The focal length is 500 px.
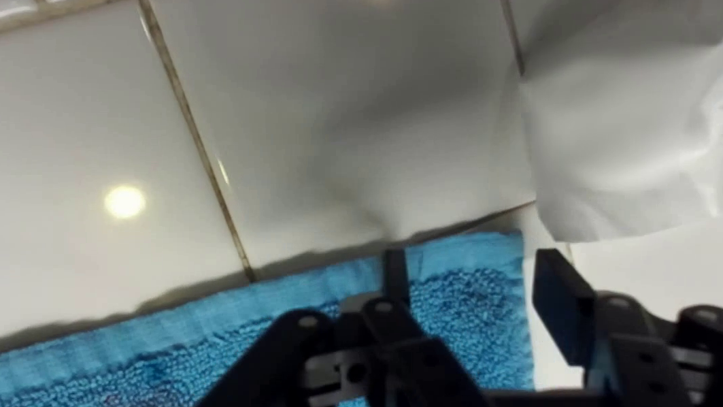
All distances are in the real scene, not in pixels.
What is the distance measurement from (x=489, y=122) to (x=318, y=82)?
60 mm

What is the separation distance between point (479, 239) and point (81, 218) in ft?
0.43

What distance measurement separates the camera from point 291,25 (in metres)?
0.16

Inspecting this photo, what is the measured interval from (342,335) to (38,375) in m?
0.11

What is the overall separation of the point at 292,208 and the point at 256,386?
0.08 metres

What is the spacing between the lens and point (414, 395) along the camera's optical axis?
3.39 inches

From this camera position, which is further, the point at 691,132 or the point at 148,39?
the point at 691,132

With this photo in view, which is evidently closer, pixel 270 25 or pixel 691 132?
pixel 270 25

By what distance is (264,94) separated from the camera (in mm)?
161

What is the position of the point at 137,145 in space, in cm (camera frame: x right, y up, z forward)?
(-6.9, 1.8, 15.8)

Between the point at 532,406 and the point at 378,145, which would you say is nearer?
the point at 532,406

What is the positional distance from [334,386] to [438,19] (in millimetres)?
119

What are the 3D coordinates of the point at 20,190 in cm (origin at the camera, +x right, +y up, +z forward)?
(-10.2, 0.4, 15.5)

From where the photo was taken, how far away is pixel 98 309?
6.36 inches

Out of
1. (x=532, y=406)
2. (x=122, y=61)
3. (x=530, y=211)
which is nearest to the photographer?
(x=532, y=406)

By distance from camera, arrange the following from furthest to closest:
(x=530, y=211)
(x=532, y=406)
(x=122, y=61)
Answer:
(x=530, y=211), (x=122, y=61), (x=532, y=406)

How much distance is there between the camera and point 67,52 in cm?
15.2

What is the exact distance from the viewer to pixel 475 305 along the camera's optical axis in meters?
0.18

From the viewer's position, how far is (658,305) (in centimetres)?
19.1

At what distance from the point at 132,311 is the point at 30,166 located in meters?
0.05

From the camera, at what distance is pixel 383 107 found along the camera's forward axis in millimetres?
167

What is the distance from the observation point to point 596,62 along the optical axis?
17.2 cm

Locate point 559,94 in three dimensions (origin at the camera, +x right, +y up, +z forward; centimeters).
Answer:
(7.0, 3.8, 17.4)
